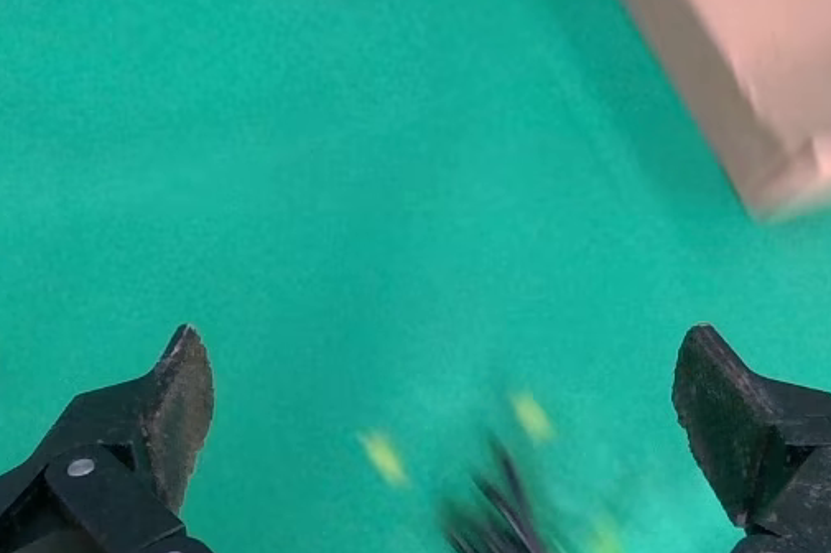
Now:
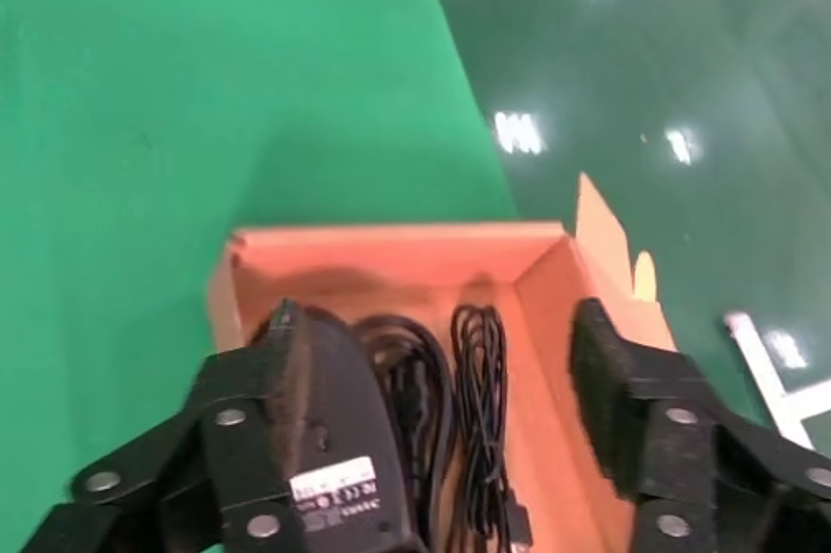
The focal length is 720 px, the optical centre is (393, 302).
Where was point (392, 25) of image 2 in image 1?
out of view
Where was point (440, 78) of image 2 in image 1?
out of view
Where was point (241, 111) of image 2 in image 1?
out of view
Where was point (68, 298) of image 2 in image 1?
out of view
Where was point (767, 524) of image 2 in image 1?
on the gripper
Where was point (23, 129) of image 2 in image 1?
out of view
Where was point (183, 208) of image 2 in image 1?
out of view
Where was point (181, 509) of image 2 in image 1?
on the gripper
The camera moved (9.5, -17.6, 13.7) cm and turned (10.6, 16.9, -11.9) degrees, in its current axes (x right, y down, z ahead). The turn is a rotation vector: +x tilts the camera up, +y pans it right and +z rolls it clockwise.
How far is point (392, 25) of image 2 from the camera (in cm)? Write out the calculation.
Match in image 1: out of view, so can't triangulate
Estimated depth ≈ 53.2 cm
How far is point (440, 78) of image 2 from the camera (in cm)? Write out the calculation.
Match in image 1: out of view, so can't triangulate
Estimated depth ≈ 53.0 cm
